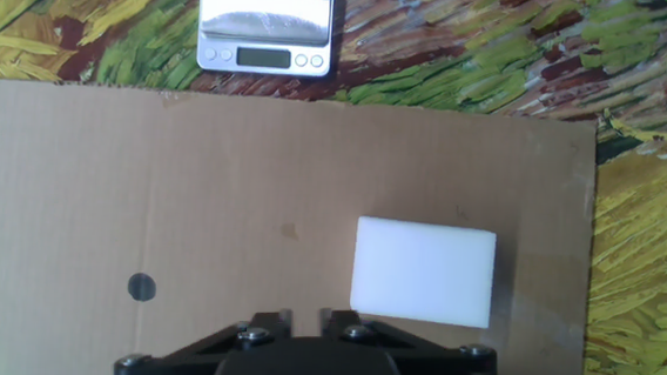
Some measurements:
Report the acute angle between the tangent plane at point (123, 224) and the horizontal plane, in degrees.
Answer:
approximately 1°
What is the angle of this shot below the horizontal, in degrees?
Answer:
approximately 87°
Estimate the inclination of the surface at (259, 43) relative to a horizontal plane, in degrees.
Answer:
approximately 7°
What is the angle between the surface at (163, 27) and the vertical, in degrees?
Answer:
approximately 90°
